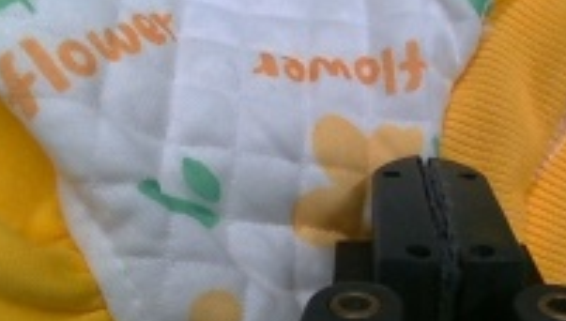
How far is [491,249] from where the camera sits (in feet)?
0.245

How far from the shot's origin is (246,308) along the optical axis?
8.6cm

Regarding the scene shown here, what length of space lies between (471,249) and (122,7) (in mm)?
62

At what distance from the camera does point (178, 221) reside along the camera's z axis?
0.088 meters

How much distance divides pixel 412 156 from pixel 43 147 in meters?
0.053

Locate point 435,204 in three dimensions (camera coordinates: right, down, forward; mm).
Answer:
(22, 6, 86)

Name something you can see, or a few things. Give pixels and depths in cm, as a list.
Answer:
- white-and-yellow quilted flower-print garment [240, 54]: 9.7 cm

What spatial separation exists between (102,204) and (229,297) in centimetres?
2.1

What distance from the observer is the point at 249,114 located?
3.69 inches

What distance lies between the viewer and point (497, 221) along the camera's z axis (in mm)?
80

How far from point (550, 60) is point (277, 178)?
0.050m

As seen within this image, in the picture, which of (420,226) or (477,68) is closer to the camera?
(420,226)

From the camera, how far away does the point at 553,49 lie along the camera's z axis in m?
0.098

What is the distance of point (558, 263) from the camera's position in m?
0.093

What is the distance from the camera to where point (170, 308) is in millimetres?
85

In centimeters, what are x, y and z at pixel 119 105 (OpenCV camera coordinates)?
(-2.2, -0.8, 8.9)

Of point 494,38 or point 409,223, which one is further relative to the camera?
point 494,38
